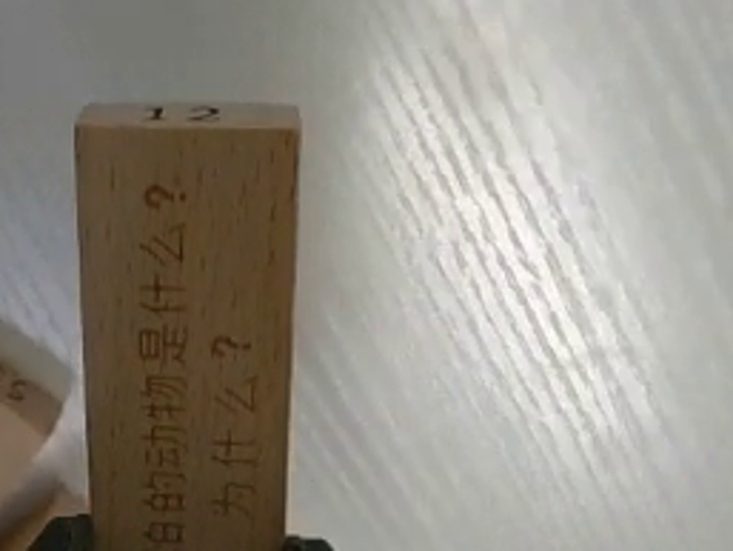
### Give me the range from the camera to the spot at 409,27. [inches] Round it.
Around 7 inches.

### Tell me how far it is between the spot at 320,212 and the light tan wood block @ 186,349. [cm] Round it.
Around 7 centimeters.

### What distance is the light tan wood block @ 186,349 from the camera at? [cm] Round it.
Around 13 centimeters.

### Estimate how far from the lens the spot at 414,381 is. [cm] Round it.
Around 21 centimeters.

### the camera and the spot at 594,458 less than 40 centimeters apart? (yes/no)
Yes.

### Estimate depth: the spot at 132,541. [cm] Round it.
Around 13 centimeters.

